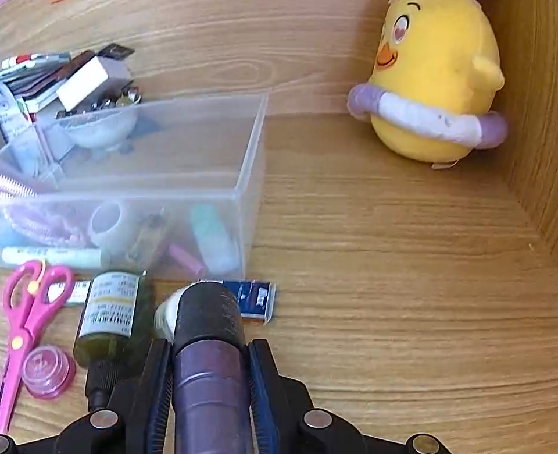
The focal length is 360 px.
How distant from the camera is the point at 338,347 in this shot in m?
0.19

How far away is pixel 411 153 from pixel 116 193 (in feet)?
0.86

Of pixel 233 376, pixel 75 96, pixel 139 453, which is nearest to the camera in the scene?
pixel 139 453

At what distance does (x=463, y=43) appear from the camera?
0.799 feet

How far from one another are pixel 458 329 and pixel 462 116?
16.5 cm

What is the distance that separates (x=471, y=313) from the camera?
20.4cm

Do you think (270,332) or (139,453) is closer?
(139,453)

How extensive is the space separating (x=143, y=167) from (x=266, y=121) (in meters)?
0.17

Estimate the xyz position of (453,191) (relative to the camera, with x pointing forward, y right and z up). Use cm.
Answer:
(30.8, 16.4, 3.6)

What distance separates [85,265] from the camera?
0.754 feet

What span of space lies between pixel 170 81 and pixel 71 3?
183mm

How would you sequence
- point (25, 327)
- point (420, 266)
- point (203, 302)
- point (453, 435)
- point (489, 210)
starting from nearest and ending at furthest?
point (203, 302), point (453, 435), point (25, 327), point (420, 266), point (489, 210)

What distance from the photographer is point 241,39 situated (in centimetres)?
39.7

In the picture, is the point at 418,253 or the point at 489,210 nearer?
the point at 418,253

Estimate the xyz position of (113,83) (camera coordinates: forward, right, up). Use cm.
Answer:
(38.1, -19.2, 18.1)

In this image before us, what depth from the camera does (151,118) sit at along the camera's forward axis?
316 mm

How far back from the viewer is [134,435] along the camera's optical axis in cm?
6.5

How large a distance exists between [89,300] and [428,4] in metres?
0.35

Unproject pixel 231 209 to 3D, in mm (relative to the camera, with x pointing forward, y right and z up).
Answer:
(188, -25, 9)

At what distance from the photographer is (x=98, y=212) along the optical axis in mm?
195

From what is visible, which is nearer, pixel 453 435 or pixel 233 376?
pixel 233 376

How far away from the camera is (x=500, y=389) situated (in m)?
0.16

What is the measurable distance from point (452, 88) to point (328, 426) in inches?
11.09
